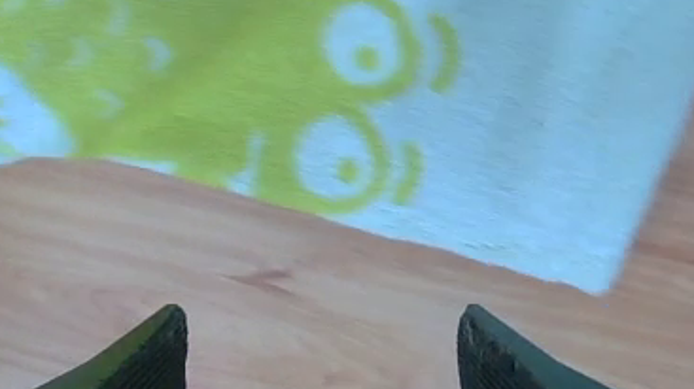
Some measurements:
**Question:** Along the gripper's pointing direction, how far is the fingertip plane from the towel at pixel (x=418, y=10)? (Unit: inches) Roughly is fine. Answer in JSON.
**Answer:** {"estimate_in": 4}

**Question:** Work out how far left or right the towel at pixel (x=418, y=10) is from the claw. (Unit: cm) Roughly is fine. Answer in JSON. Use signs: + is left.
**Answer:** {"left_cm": -3}

